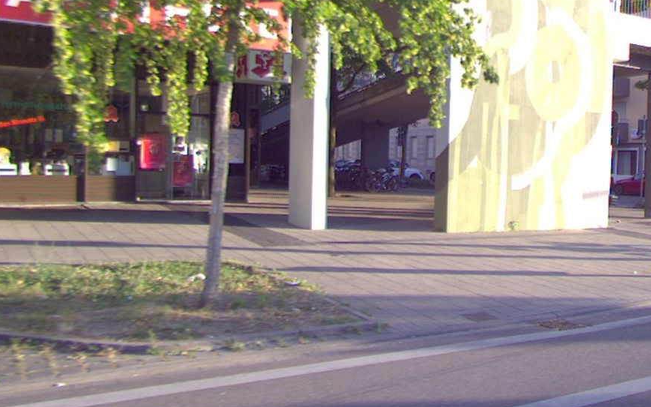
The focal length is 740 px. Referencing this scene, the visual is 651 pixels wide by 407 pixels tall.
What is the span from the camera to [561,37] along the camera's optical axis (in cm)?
1634

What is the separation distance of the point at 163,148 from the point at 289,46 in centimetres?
1099

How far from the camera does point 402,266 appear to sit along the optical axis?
10868 mm

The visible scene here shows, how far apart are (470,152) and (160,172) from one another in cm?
990

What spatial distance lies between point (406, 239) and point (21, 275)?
6406mm

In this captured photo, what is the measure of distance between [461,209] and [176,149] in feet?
31.2

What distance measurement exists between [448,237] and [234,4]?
737 centimetres

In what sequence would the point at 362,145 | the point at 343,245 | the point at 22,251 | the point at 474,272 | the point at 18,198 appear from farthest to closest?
the point at 362,145 > the point at 18,198 > the point at 343,245 > the point at 22,251 > the point at 474,272

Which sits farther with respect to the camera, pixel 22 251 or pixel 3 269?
pixel 22 251

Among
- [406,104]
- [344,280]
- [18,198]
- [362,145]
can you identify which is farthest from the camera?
[362,145]

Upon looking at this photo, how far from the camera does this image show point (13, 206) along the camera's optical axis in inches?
701

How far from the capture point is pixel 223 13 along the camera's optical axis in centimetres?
835

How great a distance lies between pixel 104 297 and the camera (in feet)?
28.7

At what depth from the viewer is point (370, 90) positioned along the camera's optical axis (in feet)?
94.9

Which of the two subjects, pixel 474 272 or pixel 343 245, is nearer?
pixel 474 272

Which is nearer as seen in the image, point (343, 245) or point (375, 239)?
point (343, 245)

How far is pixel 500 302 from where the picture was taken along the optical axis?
8474 millimetres

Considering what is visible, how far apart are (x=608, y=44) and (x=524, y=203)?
14.6 ft

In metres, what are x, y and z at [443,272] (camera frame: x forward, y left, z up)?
(10.39, -1.67, -0.93)

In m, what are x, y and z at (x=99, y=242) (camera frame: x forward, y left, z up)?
(12.38, 3.38, -0.57)

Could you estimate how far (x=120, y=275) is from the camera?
32.3 ft

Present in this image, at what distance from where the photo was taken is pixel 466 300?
8573mm

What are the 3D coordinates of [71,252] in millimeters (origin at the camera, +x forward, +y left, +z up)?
(11428, 3493, -656)
